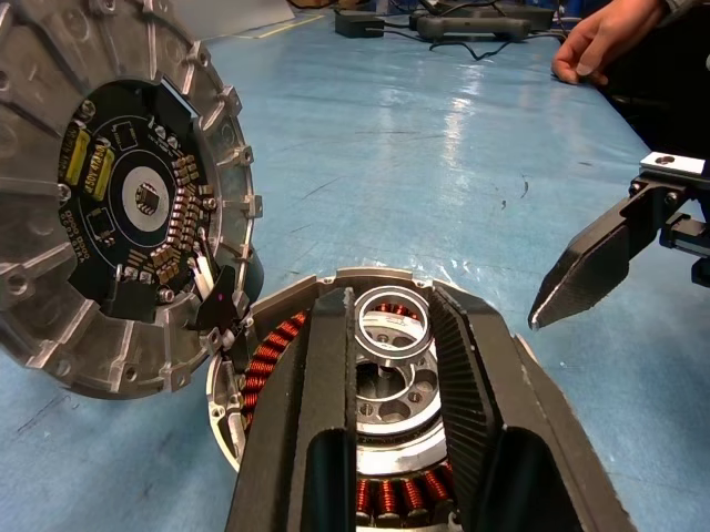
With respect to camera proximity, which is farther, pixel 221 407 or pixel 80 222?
pixel 221 407

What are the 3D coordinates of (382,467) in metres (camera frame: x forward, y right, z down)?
(0.107, 0.007, 0.049)

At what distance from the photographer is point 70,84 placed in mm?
82

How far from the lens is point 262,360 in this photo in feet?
0.446

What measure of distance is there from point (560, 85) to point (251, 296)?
1.874 ft

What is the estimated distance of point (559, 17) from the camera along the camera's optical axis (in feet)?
3.095

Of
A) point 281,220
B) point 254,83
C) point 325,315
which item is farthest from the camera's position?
point 254,83

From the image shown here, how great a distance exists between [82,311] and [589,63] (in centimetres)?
63.0

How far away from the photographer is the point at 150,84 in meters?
0.104

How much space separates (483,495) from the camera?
6.5cm

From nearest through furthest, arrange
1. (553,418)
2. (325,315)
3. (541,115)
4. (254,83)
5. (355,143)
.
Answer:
(553,418)
(325,315)
(355,143)
(541,115)
(254,83)

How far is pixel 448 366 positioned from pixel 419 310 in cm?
5.8

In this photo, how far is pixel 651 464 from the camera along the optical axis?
13.8cm

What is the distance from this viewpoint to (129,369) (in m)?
0.096

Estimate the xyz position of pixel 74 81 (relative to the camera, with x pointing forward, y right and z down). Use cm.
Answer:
(8.3, -5.4, -3.6)

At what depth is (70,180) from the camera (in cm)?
8.4

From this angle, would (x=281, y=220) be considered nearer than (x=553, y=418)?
No

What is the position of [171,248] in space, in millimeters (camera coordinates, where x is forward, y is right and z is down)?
(114, -48, -6)

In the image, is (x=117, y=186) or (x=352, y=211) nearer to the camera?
(x=117, y=186)

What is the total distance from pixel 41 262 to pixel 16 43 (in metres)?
0.036

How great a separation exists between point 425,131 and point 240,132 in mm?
287

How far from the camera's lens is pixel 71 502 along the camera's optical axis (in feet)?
0.409

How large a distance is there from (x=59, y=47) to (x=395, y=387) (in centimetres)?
11.1
